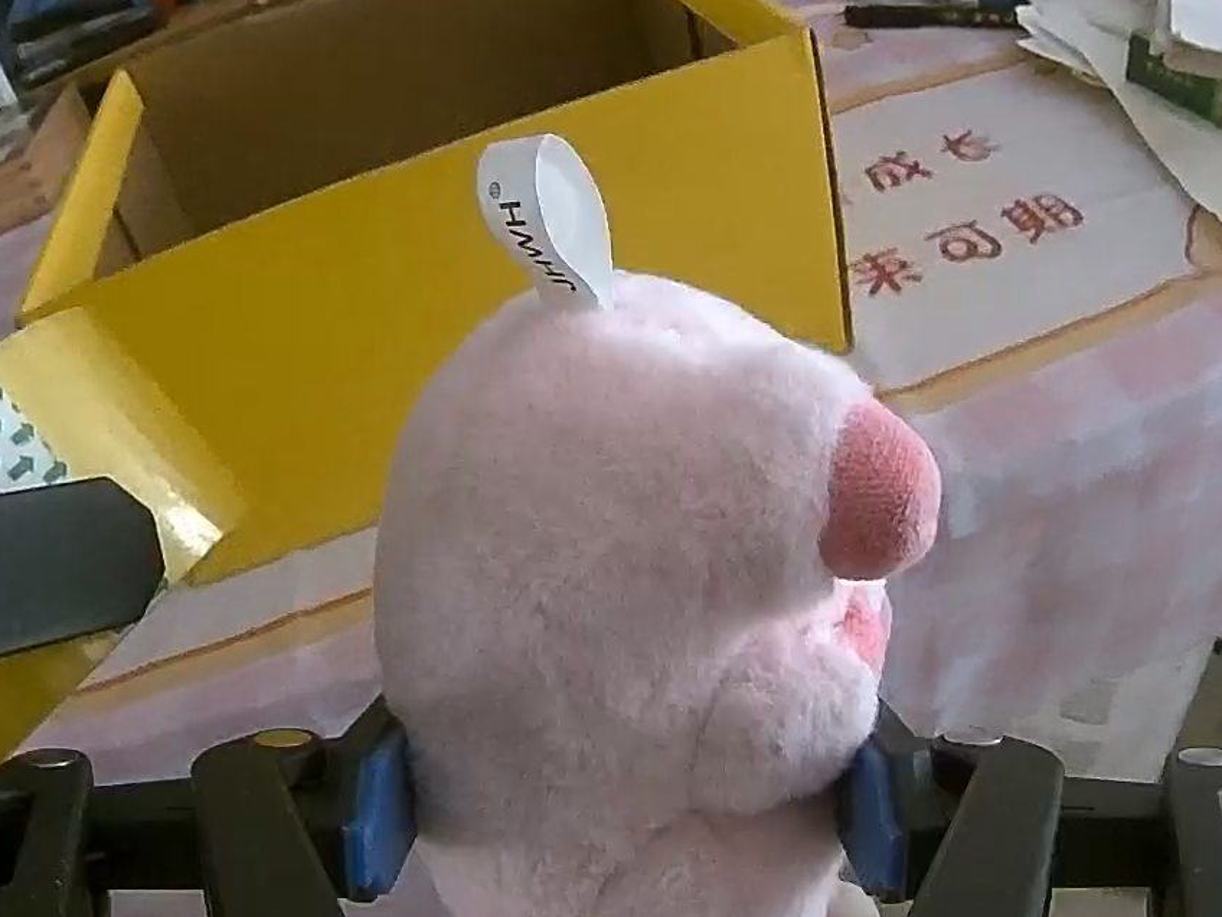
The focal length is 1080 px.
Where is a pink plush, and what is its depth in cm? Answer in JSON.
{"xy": [649, 588], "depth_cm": 10.2}
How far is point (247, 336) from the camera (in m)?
0.29
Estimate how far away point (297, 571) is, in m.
0.35
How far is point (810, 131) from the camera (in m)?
0.31
